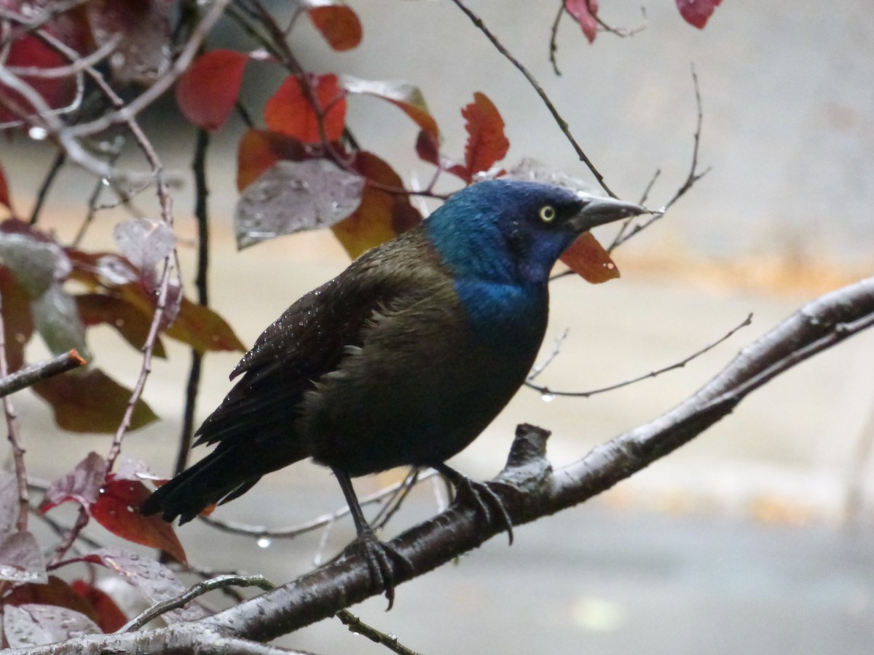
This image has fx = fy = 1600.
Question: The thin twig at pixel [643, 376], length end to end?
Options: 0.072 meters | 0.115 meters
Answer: 0.115 meters

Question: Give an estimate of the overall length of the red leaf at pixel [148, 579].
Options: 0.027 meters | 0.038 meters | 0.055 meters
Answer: 0.055 meters

